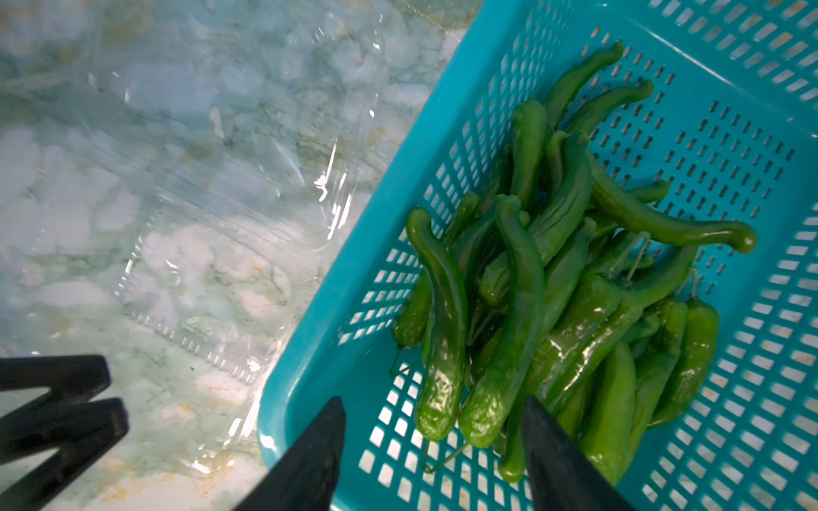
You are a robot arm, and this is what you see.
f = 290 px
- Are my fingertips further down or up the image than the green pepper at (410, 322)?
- The fingertips are further down in the image.
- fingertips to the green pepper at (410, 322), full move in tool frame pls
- Move the gripper 8 mm to the left, 28 mm down and 77 mm forward.
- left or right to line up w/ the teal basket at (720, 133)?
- From what I can see, right.
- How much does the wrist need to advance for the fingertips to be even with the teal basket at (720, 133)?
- Still 164 mm.
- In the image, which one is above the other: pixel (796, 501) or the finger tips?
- The finger tips appear above pixel (796, 501) in the image.
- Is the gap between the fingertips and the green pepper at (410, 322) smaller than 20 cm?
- Yes
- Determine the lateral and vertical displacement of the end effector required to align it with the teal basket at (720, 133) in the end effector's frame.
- The alignment correction needed for the teal basket at (720, 133) in the gripper frame is 219 mm to the right and 66 mm up.
